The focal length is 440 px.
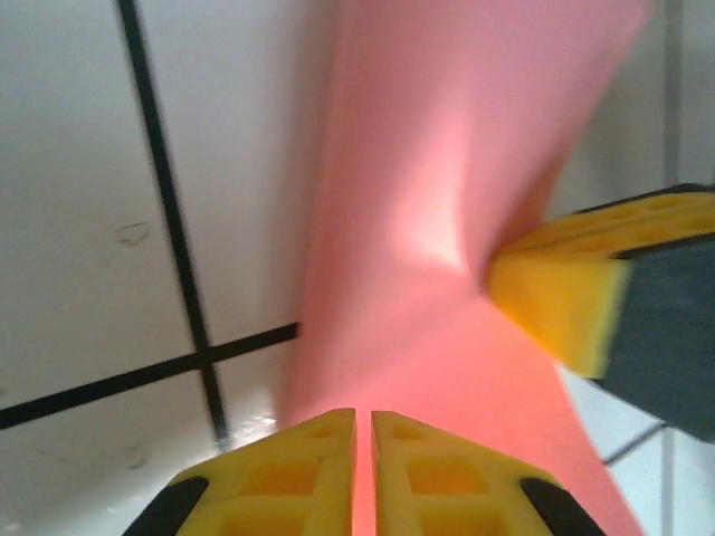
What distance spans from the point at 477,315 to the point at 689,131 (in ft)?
0.45

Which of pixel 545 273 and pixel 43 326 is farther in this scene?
pixel 545 273

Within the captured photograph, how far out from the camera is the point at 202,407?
10.1 centimetres

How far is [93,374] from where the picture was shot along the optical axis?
8.9 centimetres

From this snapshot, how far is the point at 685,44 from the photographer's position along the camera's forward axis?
0.18m

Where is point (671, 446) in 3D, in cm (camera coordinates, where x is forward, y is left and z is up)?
(21.7, -15.7, -8.7)

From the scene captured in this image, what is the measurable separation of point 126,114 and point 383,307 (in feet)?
0.25

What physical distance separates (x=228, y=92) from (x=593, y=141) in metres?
0.13

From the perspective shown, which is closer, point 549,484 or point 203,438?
point 549,484

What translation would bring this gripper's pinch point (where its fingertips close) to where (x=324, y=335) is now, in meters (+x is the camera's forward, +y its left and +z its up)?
(0.021, 0.009, 0.017)

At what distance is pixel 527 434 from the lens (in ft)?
0.53

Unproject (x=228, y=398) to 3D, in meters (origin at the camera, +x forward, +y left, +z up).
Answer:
(0.104, 0.030, -0.030)

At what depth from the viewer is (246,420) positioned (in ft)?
0.35

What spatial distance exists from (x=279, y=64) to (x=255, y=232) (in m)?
0.04

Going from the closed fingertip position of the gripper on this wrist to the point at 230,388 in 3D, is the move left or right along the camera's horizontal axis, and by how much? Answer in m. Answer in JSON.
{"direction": "left", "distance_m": 0.031}

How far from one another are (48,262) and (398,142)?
8.5cm

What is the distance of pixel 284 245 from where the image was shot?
106mm

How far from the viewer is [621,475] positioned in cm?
19.7

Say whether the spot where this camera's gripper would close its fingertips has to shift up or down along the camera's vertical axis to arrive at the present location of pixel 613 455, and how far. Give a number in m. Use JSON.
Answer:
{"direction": "down", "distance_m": 0.047}

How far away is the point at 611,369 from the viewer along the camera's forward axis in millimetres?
111

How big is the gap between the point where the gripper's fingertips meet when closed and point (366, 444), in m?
0.03

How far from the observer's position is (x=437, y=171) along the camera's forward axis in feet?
0.41

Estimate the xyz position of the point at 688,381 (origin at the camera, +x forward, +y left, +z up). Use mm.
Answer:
(107, -81, -27)

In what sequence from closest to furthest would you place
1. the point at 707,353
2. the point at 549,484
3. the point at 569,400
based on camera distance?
the point at 549,484
the point at 707,353
the point at 569,400

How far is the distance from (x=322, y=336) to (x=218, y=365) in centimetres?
2.7

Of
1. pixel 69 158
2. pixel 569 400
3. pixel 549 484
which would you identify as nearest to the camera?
pixel 549 484

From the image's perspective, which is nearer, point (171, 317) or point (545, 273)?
point (171, 317)
